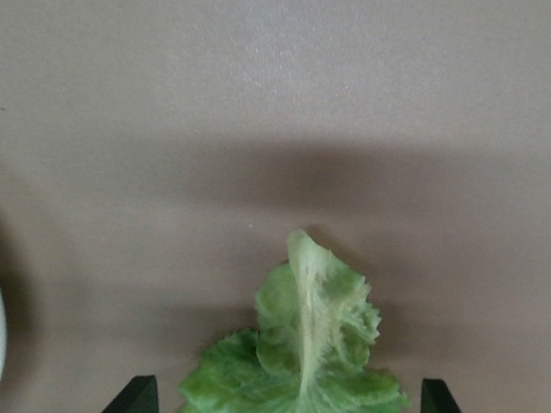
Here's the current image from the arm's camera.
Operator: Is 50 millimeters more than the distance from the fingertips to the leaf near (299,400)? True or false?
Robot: false
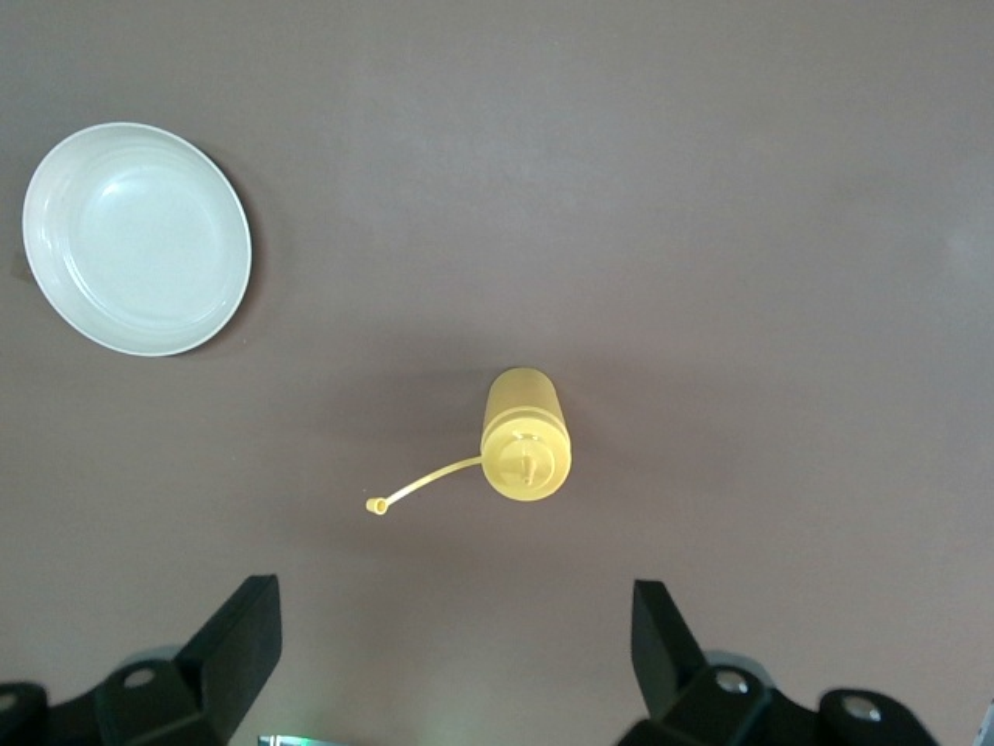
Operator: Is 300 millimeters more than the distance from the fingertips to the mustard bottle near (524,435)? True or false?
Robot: true
